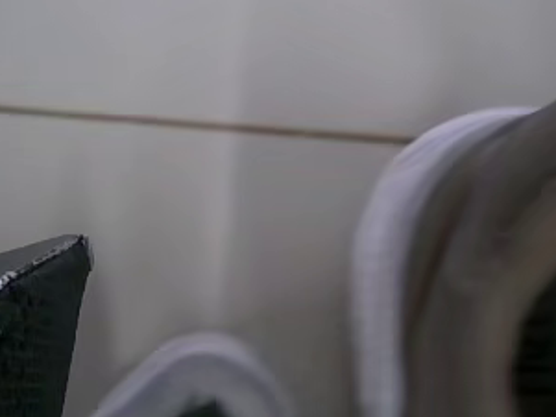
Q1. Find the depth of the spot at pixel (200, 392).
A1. 0.207 m

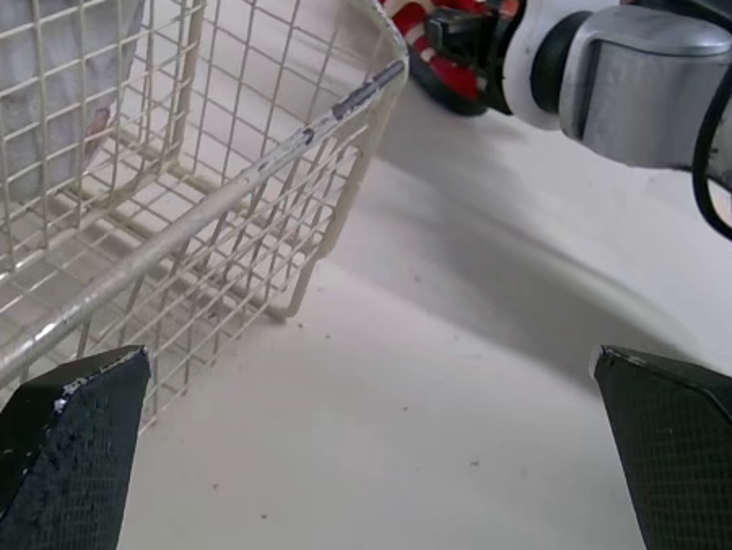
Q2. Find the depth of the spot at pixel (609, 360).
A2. 0.100 m

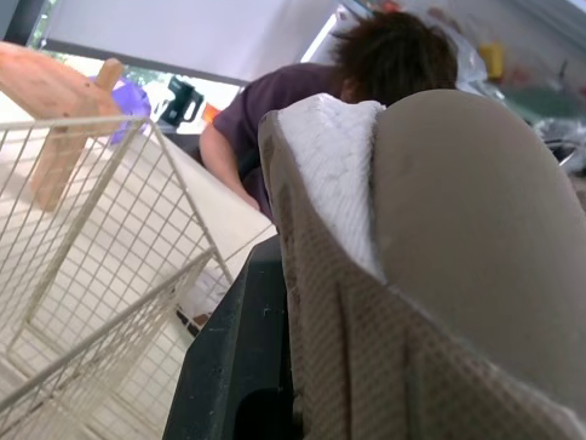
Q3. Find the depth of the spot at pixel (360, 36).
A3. 0.874 m

